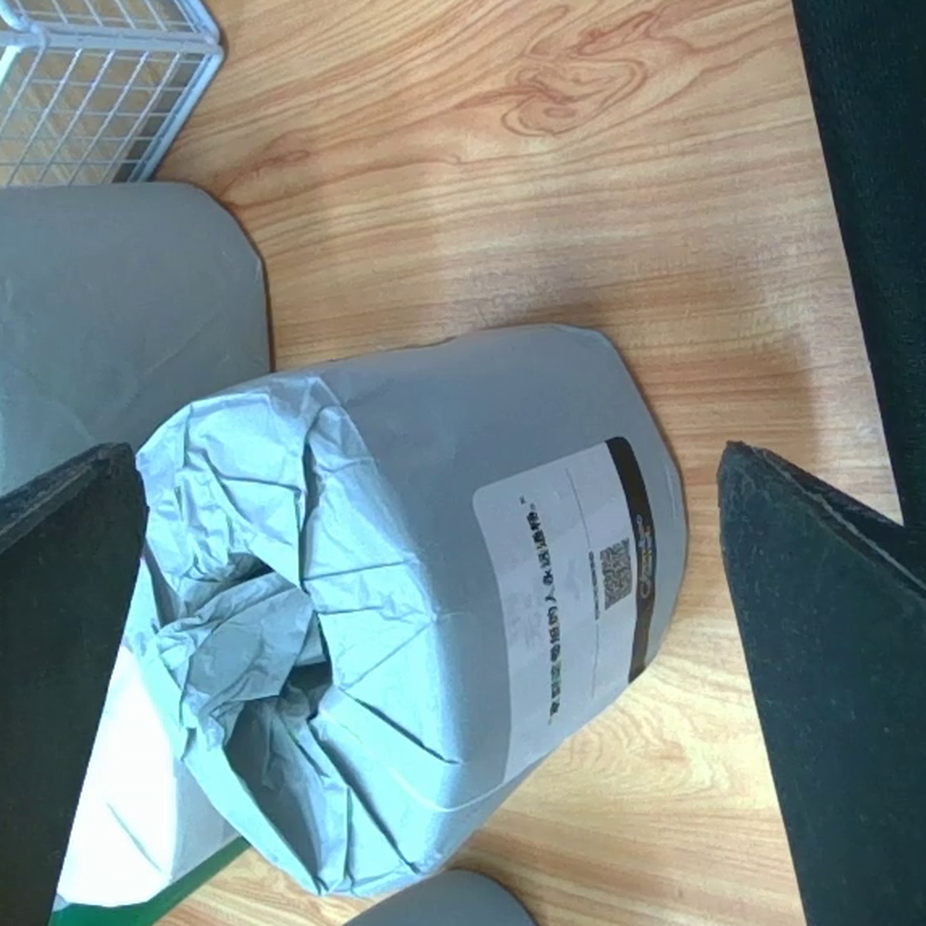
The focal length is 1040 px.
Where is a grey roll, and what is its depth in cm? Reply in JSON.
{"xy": [418, 557], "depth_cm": 20.0}
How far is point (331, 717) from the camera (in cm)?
22.0
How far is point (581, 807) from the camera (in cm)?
32.2
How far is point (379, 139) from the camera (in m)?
0.326
